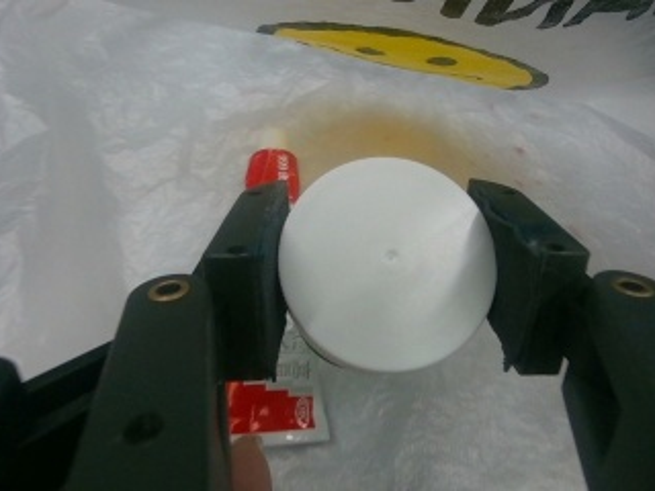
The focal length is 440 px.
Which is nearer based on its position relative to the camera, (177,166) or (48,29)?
(177,166)

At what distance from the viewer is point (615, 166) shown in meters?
0.229

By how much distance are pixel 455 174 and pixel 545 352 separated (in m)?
0.148

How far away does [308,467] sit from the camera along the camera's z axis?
132 millimetres

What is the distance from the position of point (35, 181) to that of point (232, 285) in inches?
5.84

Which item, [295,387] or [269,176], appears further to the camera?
[269,176]

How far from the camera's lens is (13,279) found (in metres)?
0.158

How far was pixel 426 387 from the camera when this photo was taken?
0.492ft

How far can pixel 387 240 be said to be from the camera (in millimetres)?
93

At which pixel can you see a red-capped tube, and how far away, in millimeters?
[273, 168], 186 millimeters

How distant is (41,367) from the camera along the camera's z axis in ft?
0.472

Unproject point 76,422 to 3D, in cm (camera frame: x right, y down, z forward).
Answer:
(-3.5, 2.5, 6.5)

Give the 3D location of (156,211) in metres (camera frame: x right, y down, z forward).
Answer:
(-0.070, -0.014, 0.186)

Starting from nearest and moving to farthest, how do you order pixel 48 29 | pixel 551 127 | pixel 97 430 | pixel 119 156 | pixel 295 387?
pixel 97 430
pixel 295 387
pixel 119 156
pixel 48 29
pixel 551 127

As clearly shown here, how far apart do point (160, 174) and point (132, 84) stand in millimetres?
62

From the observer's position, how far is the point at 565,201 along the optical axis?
21.1 centimetres

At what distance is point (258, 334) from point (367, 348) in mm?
21

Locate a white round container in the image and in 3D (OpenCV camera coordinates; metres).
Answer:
[385, 258], at (0.012, 0.003, 0.092)

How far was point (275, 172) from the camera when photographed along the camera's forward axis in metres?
0.186
